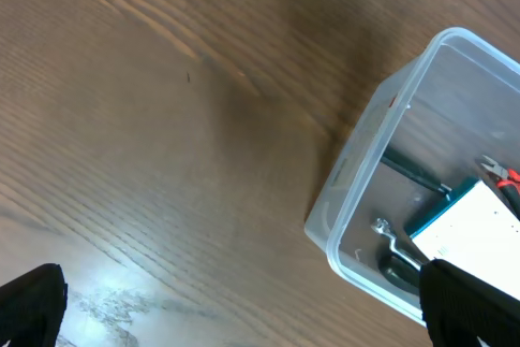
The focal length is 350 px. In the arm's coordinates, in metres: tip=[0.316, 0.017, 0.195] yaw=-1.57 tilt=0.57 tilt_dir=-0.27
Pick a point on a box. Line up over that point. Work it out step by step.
Box: pixel (462, 106)
Going straight down, the gripper lands at: (212, 214)
Error right in the picture ≈ 0.243 m
Error up in the picture ≈ 0.104 m
Picture right, in the arm's axes = (cos(yaw), sin(yaw)) = (cos(-1.57), sin(-1.57)) = (0.001, -1.000)
Picture up, in the arm's axes = (-sin(yaw), cos(yaw)) = (1.000, 0.001)
Move = error right × picture right + error up × picture up = 0.243 × (0.001, -1.000) + 0.104 × (1.000, 0.001) = (0.104, -0.243) m
New position = tip + move = (0.316, 0.017) + (0.104, -0.243) = (0.420, -0.226) m
Distance to move = √(0.104² + (-0.243)²) = 0.264 m
Already lined up (within 0.02 m)? 0.264 ≥ 0.02, so no
